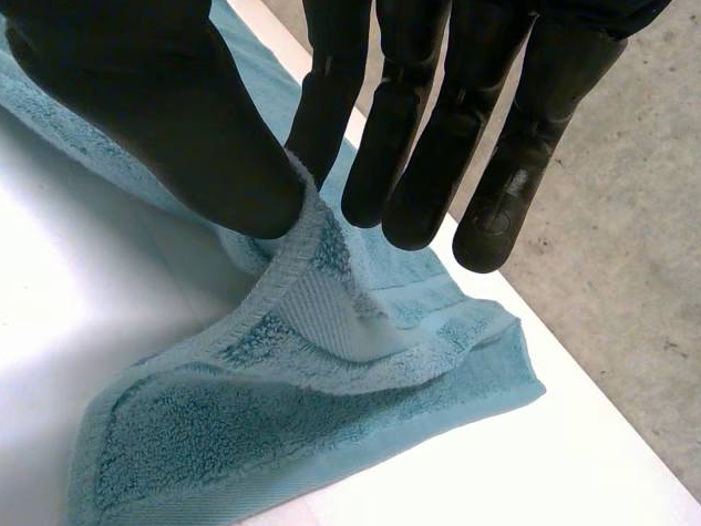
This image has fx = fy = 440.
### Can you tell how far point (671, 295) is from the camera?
The z-distance from the camera to point (671, 295) is 557 mm.

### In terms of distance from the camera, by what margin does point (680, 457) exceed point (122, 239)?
In this image, point (680, 457) is behind point (122, 239) by roughly 353 mm.

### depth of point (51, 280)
As far as I can tell, point (51, 280) is 178 mm from the camera.

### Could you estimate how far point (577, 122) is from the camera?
Along the camera's viewing axis, point (577, 122) is 597 mm out.

